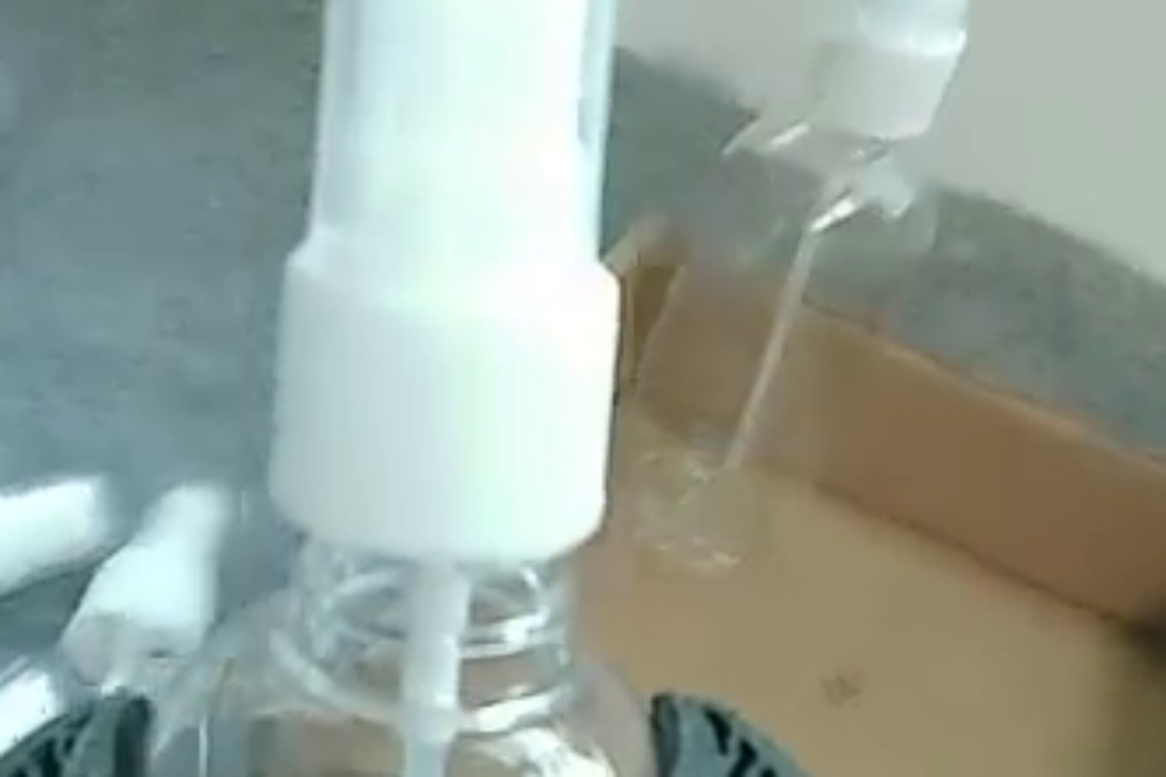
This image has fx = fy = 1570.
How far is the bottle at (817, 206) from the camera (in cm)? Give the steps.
Actual size ≈ 4.2 cm
Endpoints: (721, 158), (921, 258)
Size in the image = √((921 − 721)² + (258 − 158)²) = 224 px
Depth = focal length × actual size ÷ size in the image = 1570 × 4.2 ÷ 224 = 29.4 cm
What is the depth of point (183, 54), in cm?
46.4
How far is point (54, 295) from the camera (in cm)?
36.6
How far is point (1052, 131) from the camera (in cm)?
46.6
